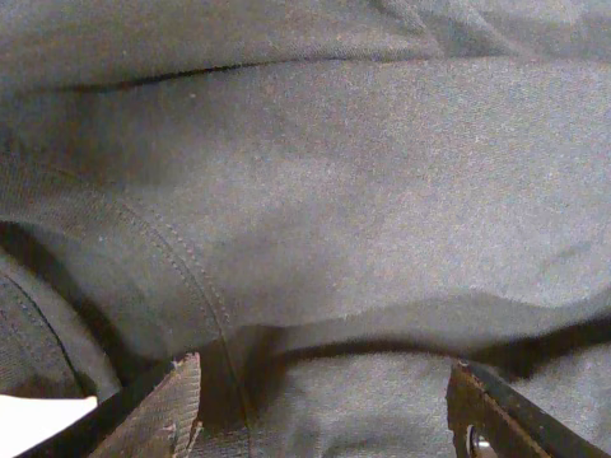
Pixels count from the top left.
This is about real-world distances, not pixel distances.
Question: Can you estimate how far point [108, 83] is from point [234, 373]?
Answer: 11.4 cm

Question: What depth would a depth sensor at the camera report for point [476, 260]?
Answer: 18.0 cm

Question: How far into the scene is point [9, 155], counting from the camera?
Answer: 13.4 cm

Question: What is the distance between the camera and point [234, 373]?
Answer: 16.6 cm

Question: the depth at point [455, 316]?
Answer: 18.6 cm

